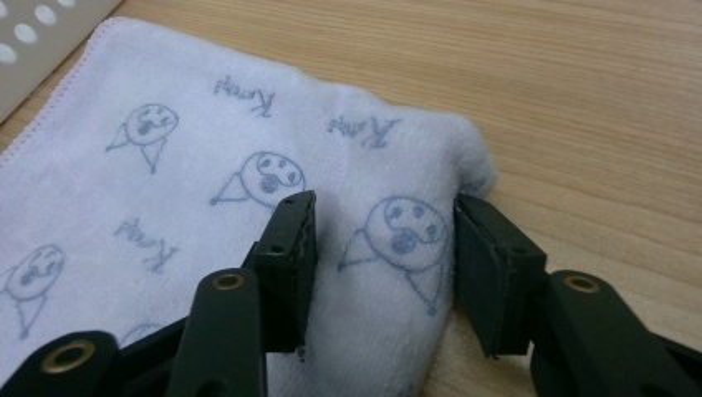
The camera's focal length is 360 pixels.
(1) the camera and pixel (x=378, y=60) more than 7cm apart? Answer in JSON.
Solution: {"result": true}
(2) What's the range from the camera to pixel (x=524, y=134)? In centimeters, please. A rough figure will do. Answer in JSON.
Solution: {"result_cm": 12}
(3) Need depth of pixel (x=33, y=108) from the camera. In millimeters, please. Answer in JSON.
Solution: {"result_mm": 196}
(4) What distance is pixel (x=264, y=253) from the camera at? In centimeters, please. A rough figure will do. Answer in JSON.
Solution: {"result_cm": 6}
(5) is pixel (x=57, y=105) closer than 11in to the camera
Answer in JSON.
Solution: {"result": true}
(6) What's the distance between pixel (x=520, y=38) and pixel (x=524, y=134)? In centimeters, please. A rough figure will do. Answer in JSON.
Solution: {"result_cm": 5}
